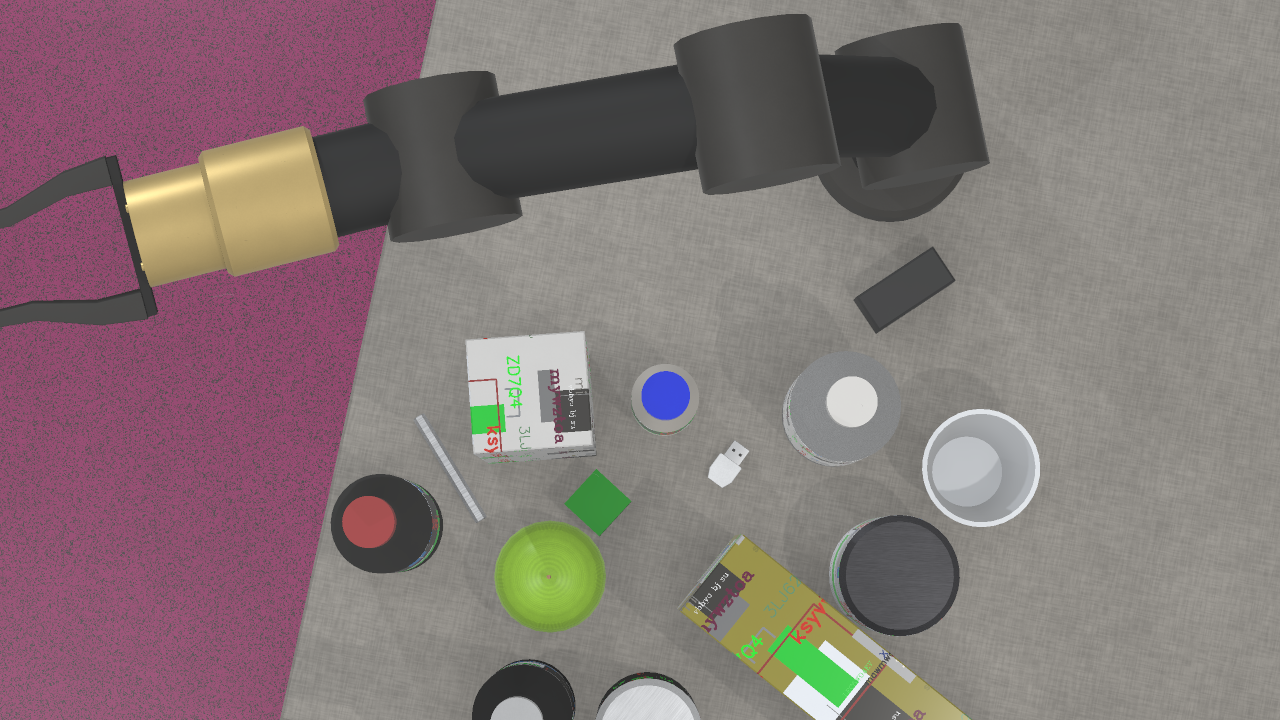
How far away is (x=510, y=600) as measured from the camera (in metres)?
2.099

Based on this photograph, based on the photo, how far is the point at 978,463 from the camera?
7.068ft

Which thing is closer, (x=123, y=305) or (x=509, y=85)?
(x=123, y=305)

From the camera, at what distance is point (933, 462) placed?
84.81 inches

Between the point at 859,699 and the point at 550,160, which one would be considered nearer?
the point at 550,160

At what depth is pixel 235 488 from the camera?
9.222 feet

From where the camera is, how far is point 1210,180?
7.118 ft

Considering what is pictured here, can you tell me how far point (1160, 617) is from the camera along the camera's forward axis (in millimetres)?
2153

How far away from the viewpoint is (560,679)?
2.060 metres

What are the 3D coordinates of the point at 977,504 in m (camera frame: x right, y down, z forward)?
(0.217, 0.093, 2.153)

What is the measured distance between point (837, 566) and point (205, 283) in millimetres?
917

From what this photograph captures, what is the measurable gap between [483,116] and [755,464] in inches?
14.85

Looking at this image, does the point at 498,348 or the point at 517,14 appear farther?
the point at 517,14

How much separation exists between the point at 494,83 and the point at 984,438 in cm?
43.2

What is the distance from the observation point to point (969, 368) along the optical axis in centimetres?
216.2

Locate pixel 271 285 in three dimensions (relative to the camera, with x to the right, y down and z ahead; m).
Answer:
(-0.310, -0.063, 2.821)

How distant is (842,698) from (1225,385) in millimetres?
357
